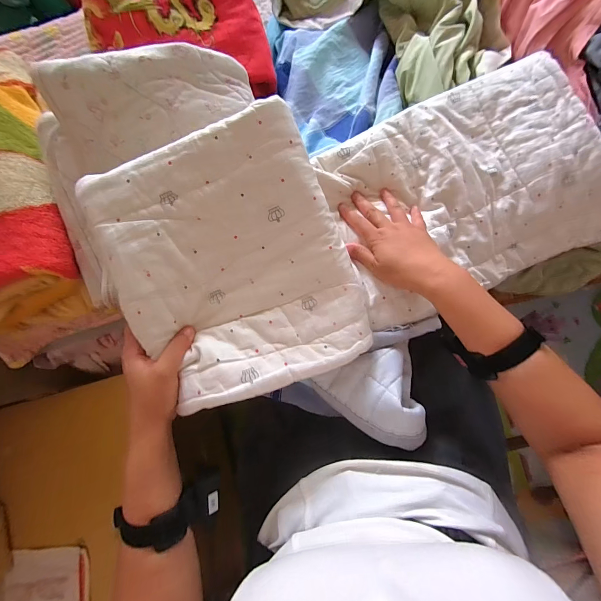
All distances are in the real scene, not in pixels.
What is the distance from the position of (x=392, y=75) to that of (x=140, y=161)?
1.566ft

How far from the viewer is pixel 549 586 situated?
22.0cm

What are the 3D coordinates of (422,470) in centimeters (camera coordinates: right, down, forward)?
(14.3, 20.0, 37.3)

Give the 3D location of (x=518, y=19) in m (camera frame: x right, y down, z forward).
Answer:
(0.369, -0.476, 0.540)

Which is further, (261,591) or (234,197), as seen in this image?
(234,197)

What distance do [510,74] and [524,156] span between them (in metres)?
0.127

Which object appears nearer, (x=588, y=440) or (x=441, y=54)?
(x=588, y=440)

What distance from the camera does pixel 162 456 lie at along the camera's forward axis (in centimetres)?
34.2

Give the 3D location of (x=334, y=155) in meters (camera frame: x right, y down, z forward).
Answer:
(0.048, -0.209, 0.456)

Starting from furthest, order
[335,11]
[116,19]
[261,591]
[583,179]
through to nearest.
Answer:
[335,11], [116,19], [583,179], [261,591]

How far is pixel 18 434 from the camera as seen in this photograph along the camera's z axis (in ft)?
2.281

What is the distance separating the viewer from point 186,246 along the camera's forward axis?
34.3cm

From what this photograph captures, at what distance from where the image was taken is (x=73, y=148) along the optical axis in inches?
16.09

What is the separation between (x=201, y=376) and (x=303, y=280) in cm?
15.7

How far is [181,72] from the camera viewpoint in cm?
38.3

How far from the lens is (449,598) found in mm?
211

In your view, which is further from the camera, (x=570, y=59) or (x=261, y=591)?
(x=570, y=59)

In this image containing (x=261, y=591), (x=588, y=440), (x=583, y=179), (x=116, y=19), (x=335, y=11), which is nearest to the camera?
(x=261, y=591)

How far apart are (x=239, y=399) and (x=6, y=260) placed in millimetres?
358

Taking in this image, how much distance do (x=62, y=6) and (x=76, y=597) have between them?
4.358ft

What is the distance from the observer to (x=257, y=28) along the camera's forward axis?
0.538m

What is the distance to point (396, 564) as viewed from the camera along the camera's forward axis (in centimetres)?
24.6

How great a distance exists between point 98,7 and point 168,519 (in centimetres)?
73.3
